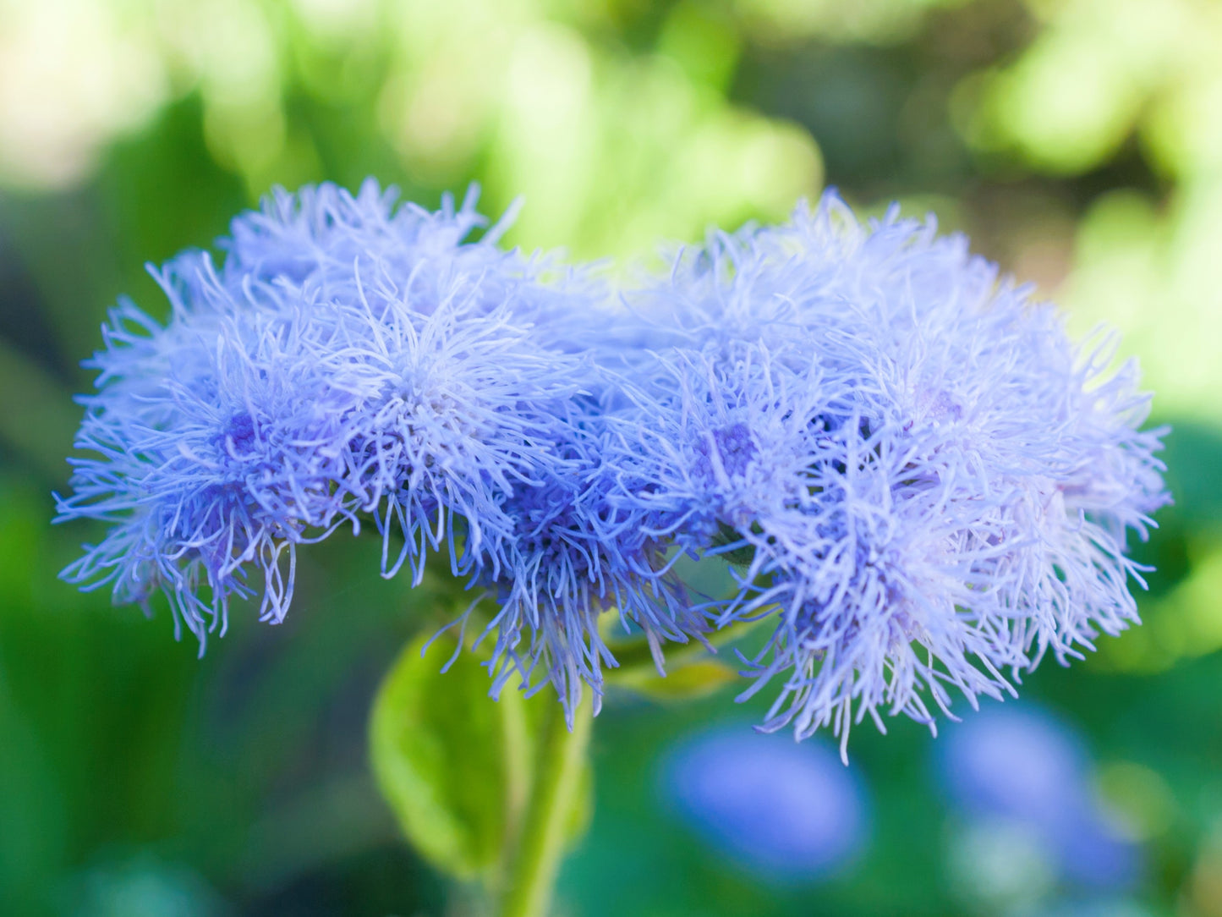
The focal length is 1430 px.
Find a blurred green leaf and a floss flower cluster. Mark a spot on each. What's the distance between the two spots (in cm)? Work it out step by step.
Blurred green leaf: at (458, 758), depth ≈ 9.0 cm
Floss flower cluster: at (633, 447), depth ≈ 6.7 cm
Difference in the image plane ≈ 2.2 cm
Depth difference = 9.0 − 6.7 = 2.3 cm
Total distance = √(difference in the image plane² + depth difference²) = √(2.2² + 2.3²) = 3.2 cm
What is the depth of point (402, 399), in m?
0.068
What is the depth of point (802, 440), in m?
0.066
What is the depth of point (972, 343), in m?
0.070
